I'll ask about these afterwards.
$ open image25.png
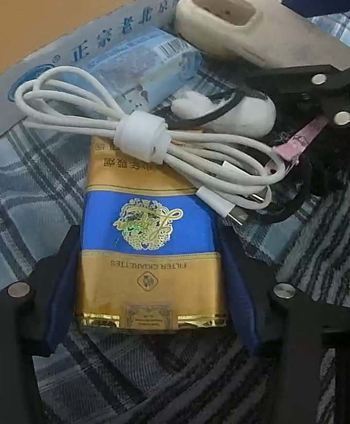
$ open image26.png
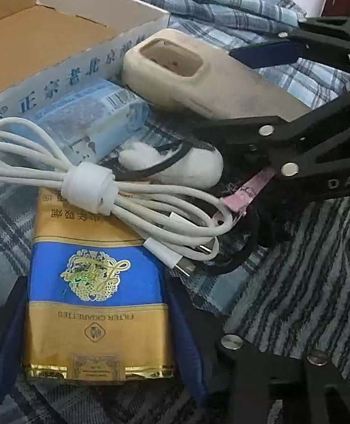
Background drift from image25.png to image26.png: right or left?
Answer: Left.
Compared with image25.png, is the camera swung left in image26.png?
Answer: No.
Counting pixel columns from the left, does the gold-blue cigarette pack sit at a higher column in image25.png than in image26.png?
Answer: Yes.
